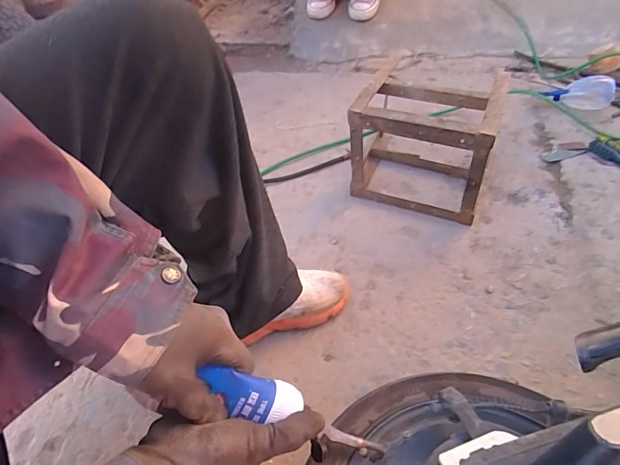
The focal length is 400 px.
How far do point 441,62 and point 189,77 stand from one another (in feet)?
3.874

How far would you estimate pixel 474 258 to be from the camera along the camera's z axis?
778 millimetres

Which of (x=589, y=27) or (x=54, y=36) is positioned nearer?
(x=54, y=36)

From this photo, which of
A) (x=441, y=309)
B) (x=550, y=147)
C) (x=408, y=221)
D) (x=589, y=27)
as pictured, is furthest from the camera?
(x=589, y=27)

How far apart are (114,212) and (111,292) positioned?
70 millimetres

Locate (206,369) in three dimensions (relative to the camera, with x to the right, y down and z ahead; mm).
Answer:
(-88, 117, 342)

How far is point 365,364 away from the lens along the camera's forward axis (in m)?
0.648

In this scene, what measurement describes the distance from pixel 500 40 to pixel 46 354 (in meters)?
1.481

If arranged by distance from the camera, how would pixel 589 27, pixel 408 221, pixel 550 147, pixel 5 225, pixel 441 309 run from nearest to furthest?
1. pixel 5 225
2. pixel 441 309
3. pixel 408 221
4. pixel 550 147
5. pixel 589 27

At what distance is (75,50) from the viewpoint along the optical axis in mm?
333

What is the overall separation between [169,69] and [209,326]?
0.222m

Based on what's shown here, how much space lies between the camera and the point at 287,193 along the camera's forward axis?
971mm

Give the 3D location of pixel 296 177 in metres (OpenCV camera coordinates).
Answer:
(-0.031, -0.135, 0.996)

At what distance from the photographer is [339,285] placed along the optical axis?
70.1 cm

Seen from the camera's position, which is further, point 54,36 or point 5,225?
point 54,36

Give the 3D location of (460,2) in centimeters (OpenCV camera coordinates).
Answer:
(53.0, -80.5, 140.6)

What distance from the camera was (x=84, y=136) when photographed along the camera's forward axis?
13.49 inches

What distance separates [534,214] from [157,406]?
2.647 feet

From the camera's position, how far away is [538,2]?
1.408 metres

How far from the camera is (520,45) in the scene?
1282 mm

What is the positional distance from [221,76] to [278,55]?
1.238m

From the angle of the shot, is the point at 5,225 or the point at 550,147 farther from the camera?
the point at 550,147

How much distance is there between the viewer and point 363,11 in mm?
1446
